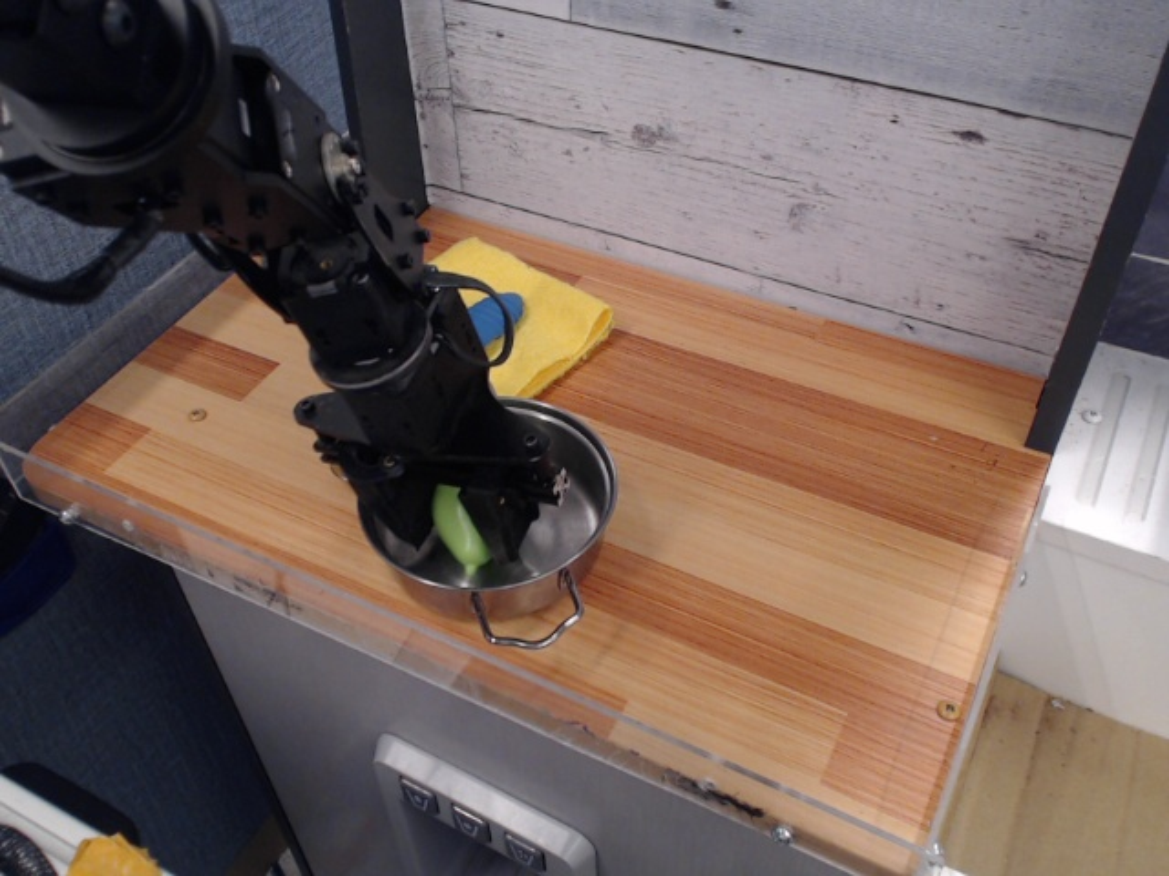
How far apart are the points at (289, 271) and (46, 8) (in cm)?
14.5
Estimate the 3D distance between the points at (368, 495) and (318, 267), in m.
0.112
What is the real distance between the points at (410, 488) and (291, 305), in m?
0.119
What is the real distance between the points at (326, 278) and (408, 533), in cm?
13.8
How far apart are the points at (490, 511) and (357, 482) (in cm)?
5.5
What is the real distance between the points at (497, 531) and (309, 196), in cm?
16.0
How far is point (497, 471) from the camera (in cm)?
38.2
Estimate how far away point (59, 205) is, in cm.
25.1
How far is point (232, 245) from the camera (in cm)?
30.2
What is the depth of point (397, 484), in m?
0.420
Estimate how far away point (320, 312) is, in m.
0.329
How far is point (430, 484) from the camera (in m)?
0.443
